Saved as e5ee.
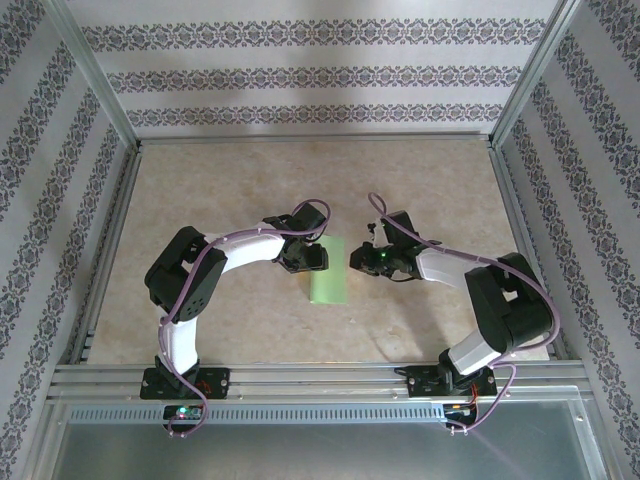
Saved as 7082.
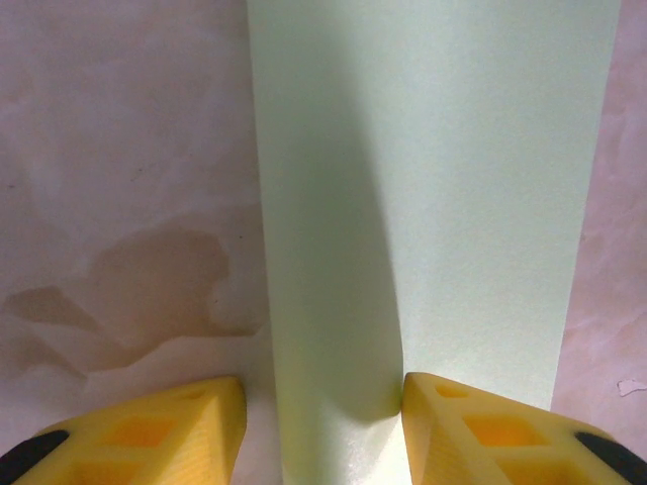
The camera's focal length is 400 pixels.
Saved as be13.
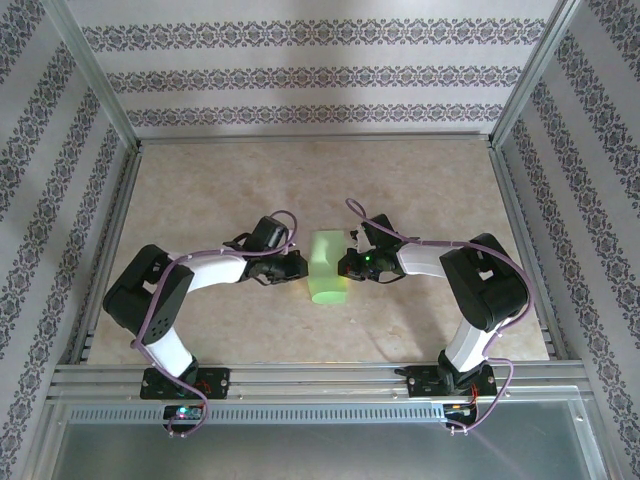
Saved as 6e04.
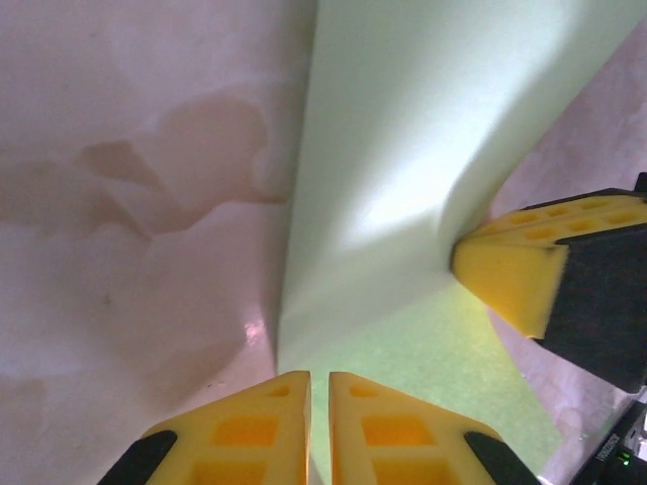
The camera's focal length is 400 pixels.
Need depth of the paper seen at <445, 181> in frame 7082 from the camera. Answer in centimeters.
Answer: 9.1 centimetres.
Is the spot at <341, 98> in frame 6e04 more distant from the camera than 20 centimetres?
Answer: No.
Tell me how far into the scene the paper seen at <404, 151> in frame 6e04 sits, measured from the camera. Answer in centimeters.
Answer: 12.0 centimetres.
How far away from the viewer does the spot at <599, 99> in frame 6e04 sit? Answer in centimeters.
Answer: 21.5 centimetres.
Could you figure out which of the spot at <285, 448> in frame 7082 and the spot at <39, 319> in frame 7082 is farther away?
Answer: The spot at <285, 448> in frame 7082.
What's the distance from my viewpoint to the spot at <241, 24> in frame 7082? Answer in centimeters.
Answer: 7.0 centimetres.
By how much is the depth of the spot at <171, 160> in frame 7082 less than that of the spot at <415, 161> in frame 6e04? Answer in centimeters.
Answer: 5.1 centimetres.
